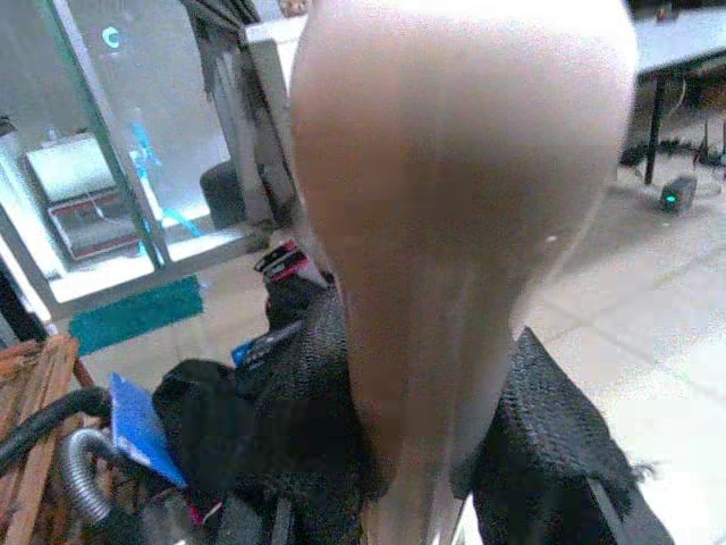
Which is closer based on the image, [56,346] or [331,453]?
[331,453]

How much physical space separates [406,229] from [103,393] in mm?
854

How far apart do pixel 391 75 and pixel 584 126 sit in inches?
0.93

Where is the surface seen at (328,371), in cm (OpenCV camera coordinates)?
(-0.5, 1.3, 6.3)

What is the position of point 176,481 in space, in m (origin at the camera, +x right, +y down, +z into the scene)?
(-0.274, 0.300, 0.675)

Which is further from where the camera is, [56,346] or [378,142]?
[56,346]

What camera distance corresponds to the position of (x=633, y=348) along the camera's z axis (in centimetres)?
113.7

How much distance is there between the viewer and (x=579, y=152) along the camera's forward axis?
0.055 metres

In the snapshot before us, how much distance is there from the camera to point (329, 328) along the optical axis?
6.7cm

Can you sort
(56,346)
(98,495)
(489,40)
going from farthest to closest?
1. (56,346)
2. (98,495)
3. (489,40)

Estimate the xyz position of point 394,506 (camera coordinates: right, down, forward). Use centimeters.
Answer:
(0.5, 3.5, 7.1)

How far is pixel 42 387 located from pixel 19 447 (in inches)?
6.55

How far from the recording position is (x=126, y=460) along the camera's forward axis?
0.676 metres

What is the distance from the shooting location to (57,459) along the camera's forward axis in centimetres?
62.9

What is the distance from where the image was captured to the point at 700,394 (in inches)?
38.72

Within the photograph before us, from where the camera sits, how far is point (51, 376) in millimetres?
772

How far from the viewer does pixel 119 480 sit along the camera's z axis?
2.394 feet

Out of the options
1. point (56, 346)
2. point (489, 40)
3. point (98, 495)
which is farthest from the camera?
point (56, 346)

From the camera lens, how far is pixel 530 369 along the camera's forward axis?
6.5 cm

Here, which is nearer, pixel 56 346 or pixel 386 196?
pixel 386 196

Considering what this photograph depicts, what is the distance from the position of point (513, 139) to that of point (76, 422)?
2.835 ft

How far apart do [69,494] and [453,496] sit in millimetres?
684

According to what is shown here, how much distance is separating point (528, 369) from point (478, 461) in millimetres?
14
